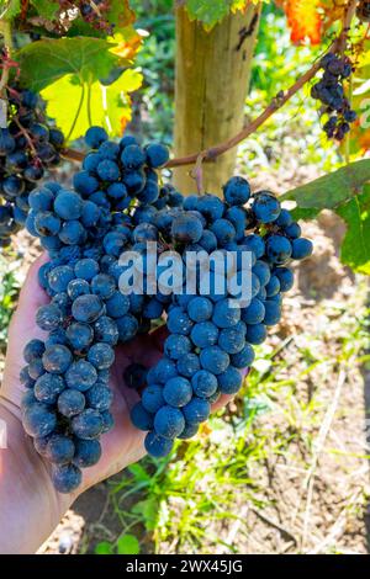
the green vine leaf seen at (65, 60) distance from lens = 526 mm
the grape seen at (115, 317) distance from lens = 453 mm
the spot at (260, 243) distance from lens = 465 mm
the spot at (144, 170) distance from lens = 503 mm
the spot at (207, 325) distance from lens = 439 mm
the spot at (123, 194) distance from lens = 482 mm
